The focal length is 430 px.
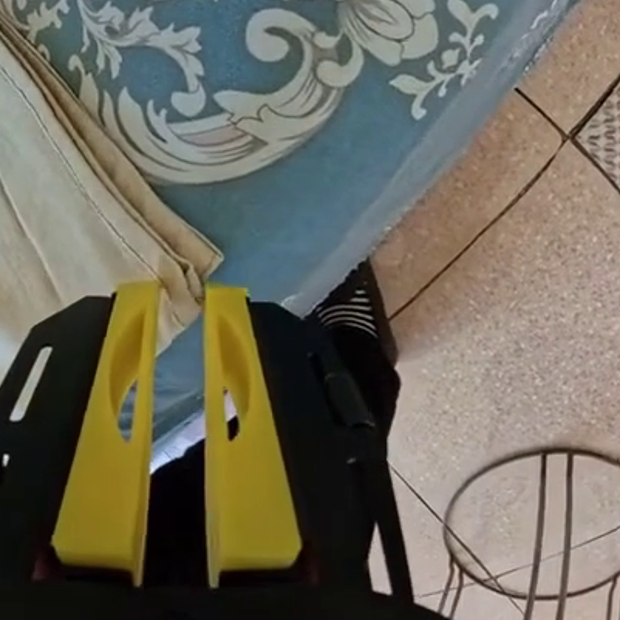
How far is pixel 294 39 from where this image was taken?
0.486ft

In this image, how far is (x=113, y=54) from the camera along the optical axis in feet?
0.57

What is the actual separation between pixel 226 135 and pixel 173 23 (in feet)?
0.18

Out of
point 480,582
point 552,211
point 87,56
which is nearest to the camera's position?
point 87,56

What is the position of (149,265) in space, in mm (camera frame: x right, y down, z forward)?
(-79, -23, 205)

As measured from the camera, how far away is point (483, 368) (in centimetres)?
79.6

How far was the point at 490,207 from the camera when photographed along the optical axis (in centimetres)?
68.1

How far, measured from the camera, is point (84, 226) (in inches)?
8.66

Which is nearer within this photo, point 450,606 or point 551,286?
point 551,286

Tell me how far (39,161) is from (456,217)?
0.64m

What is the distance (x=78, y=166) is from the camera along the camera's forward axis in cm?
19.8

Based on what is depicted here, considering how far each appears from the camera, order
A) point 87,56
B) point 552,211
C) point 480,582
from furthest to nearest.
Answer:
point 480,582, point 552,211, point 87,56

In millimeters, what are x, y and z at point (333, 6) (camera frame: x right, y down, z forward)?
(15, -109, 139)

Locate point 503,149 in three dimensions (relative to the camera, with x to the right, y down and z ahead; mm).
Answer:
(310, -238, 637)

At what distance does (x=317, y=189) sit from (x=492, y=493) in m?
0.92

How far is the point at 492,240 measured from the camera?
2.300 ft

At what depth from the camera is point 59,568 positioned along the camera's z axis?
0.170ft

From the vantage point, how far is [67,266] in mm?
244

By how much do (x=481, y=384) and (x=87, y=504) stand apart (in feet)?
2.76

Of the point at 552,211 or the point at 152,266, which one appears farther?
the point at 552,211

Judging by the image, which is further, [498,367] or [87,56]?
[498,367]

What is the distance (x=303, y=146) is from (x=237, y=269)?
2.77 inches

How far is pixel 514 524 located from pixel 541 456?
0.21 metres
